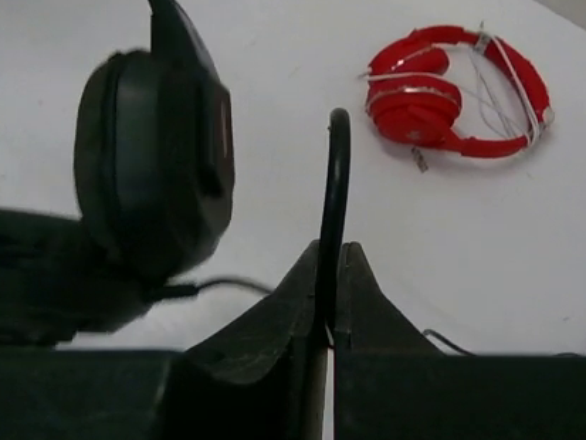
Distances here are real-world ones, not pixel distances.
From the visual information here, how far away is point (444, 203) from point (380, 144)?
0.301 feet

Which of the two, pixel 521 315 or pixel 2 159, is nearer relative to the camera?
pixel 521 315

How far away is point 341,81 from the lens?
23.99 inches

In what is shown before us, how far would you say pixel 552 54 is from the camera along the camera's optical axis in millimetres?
628

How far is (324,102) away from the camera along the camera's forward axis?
0.59m

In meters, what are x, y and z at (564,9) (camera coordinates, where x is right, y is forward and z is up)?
(0.340, 0.649, 0.264)

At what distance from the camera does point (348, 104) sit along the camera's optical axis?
0.59 m

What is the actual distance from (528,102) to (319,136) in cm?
21.7

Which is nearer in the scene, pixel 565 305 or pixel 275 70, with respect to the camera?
pixel 565 305

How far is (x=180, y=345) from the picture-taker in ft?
1.55

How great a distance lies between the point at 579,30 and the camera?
2.126 ft

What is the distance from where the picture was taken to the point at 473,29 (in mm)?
648

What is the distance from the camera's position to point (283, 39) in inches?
25.22

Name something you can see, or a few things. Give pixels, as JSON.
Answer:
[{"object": "thin black cable", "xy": [336, 175]}]

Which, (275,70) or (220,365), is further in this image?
(275,70)

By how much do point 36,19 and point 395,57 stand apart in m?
0.42

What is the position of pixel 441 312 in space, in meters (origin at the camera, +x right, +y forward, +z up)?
(0.130, 0.481, -0.081)

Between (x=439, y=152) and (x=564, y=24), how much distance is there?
274 millimetres
